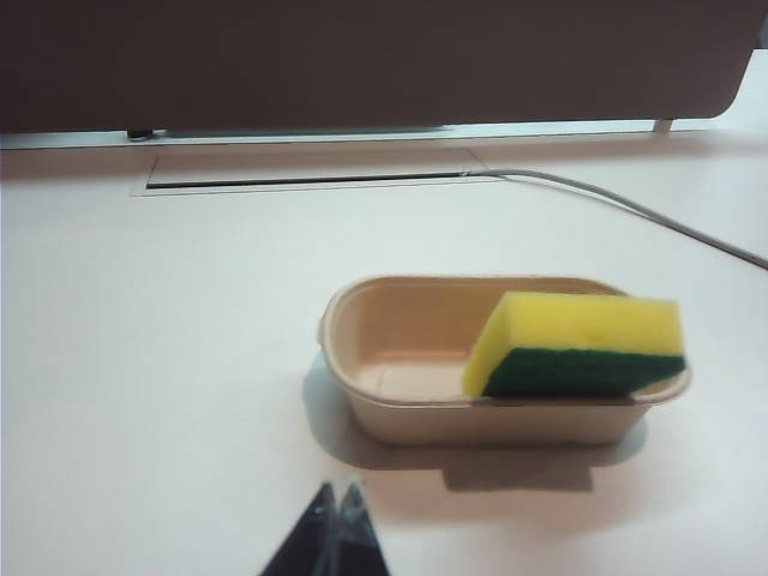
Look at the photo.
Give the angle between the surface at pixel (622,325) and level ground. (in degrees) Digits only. 34
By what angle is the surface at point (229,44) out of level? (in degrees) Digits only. 81
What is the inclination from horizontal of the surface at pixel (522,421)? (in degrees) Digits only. 71
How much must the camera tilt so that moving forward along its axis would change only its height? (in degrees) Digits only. 57
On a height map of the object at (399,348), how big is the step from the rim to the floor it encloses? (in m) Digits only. 0.048
